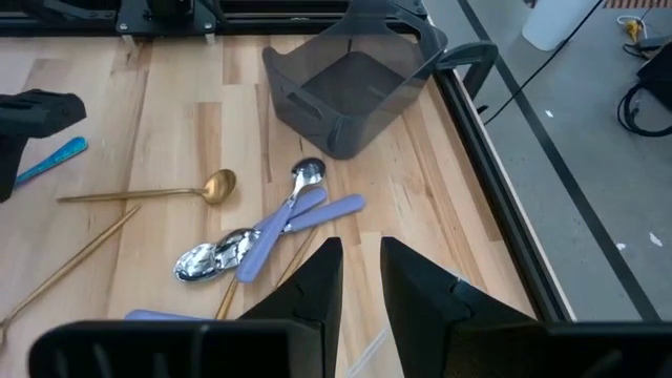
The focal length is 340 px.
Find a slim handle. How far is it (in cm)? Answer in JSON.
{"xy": [250, 267], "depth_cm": 29.9}
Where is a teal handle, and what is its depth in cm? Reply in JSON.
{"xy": [76, 146], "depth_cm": 36.6}
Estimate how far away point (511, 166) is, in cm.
146.5
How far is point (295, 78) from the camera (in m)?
0.434
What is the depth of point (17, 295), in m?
0.288
